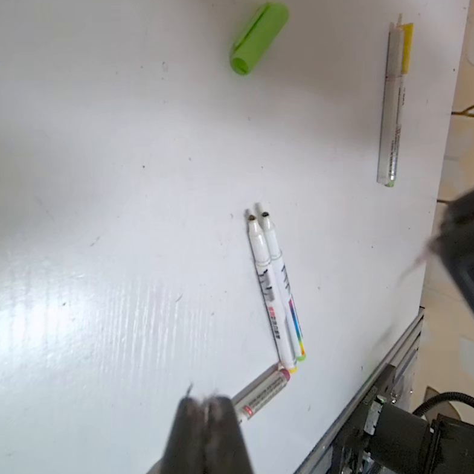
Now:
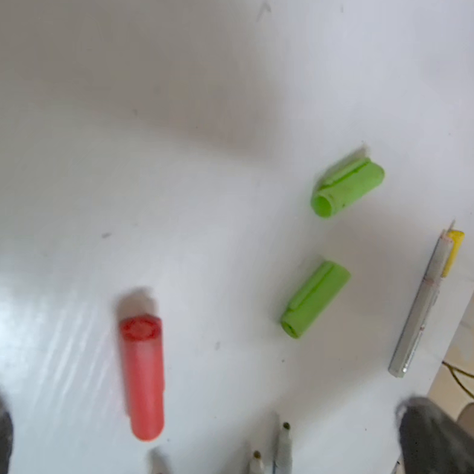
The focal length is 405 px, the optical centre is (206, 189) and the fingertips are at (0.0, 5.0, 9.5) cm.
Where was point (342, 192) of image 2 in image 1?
out of view
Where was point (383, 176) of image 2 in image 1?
out of view
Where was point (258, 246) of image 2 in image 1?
out of view
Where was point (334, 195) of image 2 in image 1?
out of view
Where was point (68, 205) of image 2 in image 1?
out of view
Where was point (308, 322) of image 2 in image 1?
[257, 56]
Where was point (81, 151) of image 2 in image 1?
out of view
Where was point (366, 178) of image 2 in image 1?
out of view
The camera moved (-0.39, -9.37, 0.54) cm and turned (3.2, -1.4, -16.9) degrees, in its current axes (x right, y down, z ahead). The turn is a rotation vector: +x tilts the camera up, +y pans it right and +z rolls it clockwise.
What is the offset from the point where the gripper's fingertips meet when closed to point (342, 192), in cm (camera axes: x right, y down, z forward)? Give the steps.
Same point in image 1: out of view, so can't triangulate
Estimated depth ≈ 16.5 cm
Right of the camera = (x − centre x) × depth / focal length = (342 − 206) × 16.5 / 405 = 5.5 cm
Down from the camera = (y − centre y) × depth / focal length = (192 − 189) × 16.5 / 405 = 0.1 cm
From the fingertips = (right, down, depth) − fingertips = (5.5, 0.1, 16.5) − (0.0, 5.0, 9.5) = (5.5, -4.9, 7.0) cm
Between the fingers? no
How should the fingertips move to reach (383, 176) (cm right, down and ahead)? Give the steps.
Same point in image 1: out of view, so can't triangulate
Estimated depth ≈ 18.0 cm
Right of the camera = (x − centre x) × depth / focal length = (383 − 206) × 18.0 / 405 = 7.9 cm
Down from the camera = (y − centre y) × depth / focal length = (176 − 189) × 18.0 / 405 = -0.6 cm
From the fingertips = (right, down, depth) − fingertips = (7.9, -0.6, 18.0) − (0.0, 5.0, 9.5) = (7.9, -5.6, 8.5) cm
Between the fingers? no
